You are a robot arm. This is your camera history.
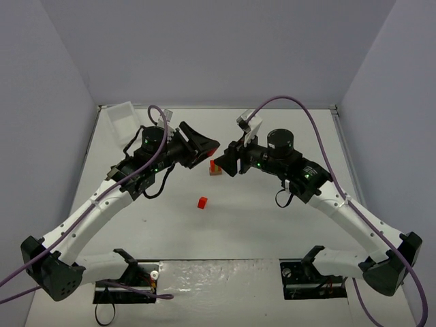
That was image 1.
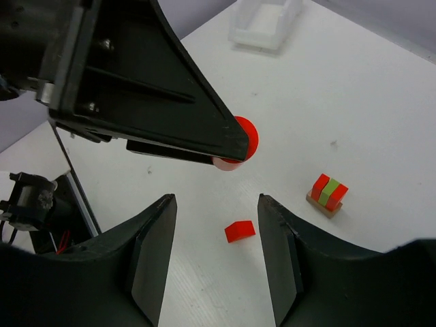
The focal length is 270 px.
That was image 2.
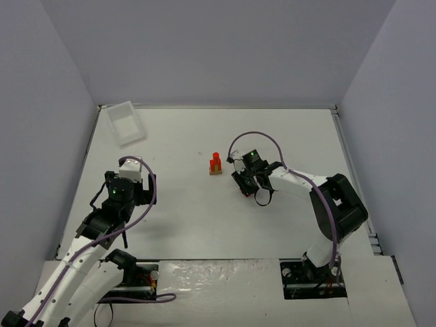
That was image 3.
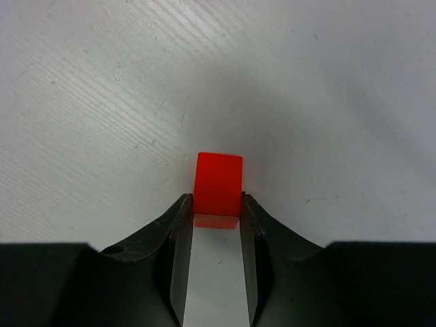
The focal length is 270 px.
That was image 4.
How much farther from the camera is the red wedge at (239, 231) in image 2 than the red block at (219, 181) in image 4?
289 mm.
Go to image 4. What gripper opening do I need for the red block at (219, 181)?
24 mm.
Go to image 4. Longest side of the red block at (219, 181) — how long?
42 mm.
